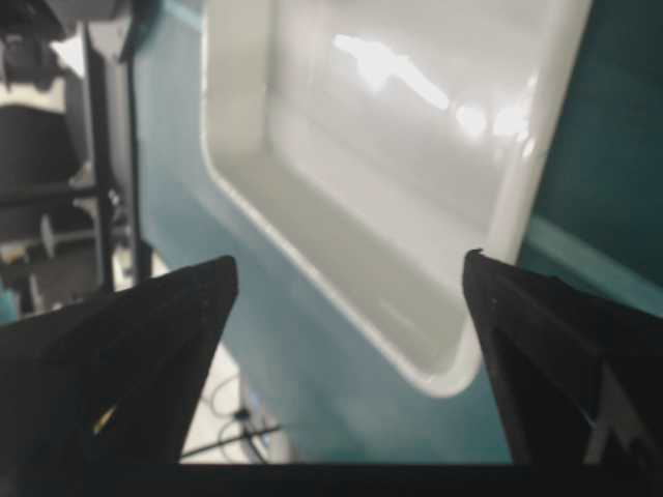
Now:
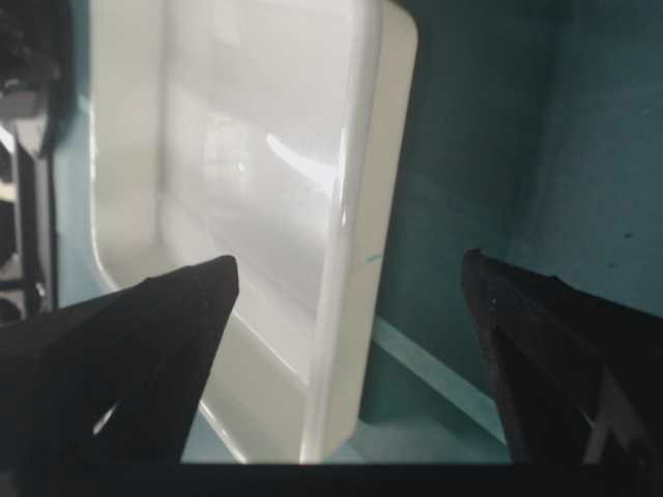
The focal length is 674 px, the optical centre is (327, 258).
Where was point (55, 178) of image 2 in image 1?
[135, 83]
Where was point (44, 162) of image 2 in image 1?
[123, 66]
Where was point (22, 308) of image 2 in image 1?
[96, 216]
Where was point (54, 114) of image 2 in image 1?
[137, 15]
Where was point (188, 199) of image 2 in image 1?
[302, 101]
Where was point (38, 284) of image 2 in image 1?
[112, 192]
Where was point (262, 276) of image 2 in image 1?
[392, 177]
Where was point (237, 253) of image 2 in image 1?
[362, 154]
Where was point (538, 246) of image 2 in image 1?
out of view
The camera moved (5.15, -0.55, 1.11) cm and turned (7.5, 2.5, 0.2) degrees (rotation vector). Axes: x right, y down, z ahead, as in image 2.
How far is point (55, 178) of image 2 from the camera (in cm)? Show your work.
Match in image 1: (135, 83)
Lens distortion: small
With the camera's turn undone = (135, 83) rotated by (-7.5, -2.5, -0.2) degrees = (108, 174)
Disparity in x = 108 − 55 = 53 px
Pixels from centre = 108 − 327 = -219 px
Depth = (focal length × move right − pixels from centre × move ahead) ÷ disparity = (674 × 5.15 − (-219) × 1.11) ÷ 53 = (3471.1 − (-243.09)) ÷ 53 = 3714.19 ÷ 53 = 70.1 cm
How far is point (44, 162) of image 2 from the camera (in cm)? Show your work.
Match in image 1: (123, 66)
Lens distortion: small
With the camera's turn undone = (123, 66) rotated by (-7.5, -2.5, -0.2) degrees = (96, 157)
Disparity in x = 96 − 44 = 52 px
Pixels from centre = 96 − 327 = -231 px
Depth = (focal length × move right − pixels from centre × move ahead) ÷ disparity = (674 × 5.15 − (-231) × 1.11) ÷ 52 = (3471.1 − (-256.41)) ÷ 52 = 3727.51 ÷ 52 = 71.7 cm
